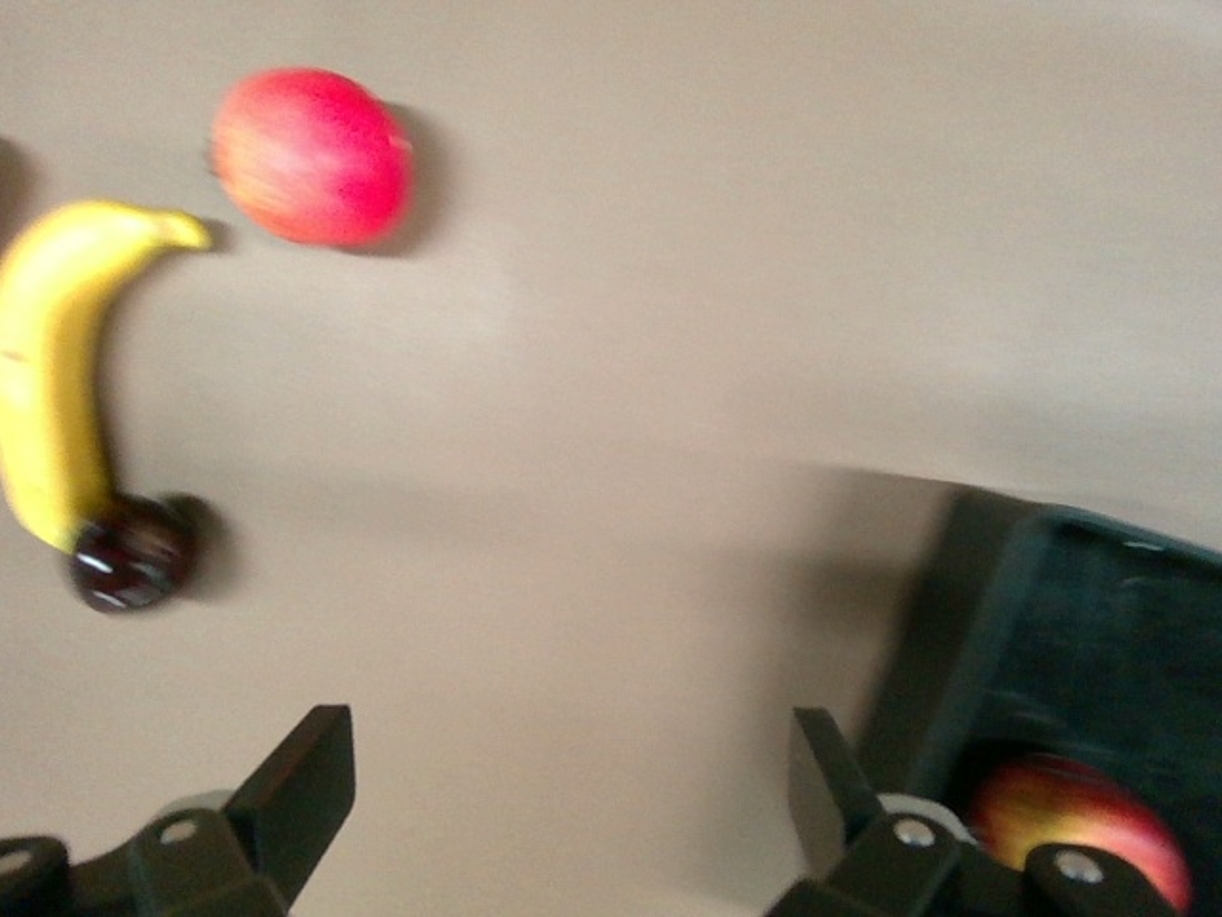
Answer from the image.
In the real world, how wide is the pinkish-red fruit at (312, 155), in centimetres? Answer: Around 8 centimetres
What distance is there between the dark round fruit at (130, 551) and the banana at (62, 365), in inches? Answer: Around 4 inches
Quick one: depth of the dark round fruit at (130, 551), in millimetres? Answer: Around 360 millimetres
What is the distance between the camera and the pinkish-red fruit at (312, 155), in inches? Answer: Around 12 inches
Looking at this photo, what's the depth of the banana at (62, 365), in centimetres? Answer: Around 38 centimetres
